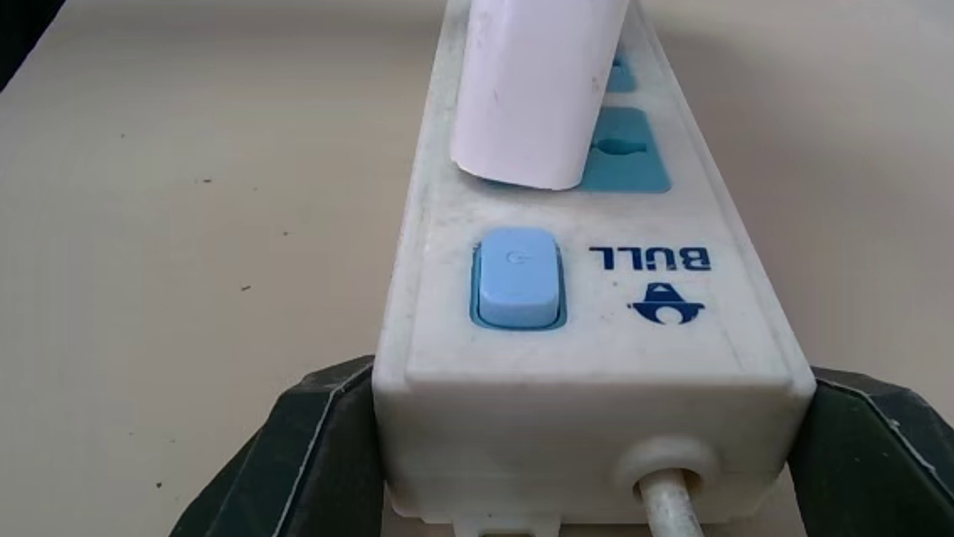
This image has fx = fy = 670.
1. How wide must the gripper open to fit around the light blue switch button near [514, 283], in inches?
~0.4 inches
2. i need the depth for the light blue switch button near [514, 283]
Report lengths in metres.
~0.084 metres
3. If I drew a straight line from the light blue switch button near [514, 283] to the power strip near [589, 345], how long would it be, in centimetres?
~1.2 centimetres
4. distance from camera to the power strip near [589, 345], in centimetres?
~8.2 centimetres
